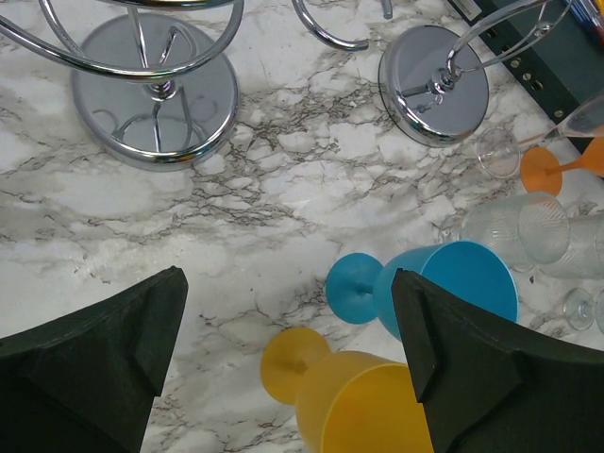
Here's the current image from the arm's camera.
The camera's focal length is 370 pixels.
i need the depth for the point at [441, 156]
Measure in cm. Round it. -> 45 cm.
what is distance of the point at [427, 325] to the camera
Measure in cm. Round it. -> 11 cm.
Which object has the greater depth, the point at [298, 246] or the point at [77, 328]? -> The point at [298, 246].
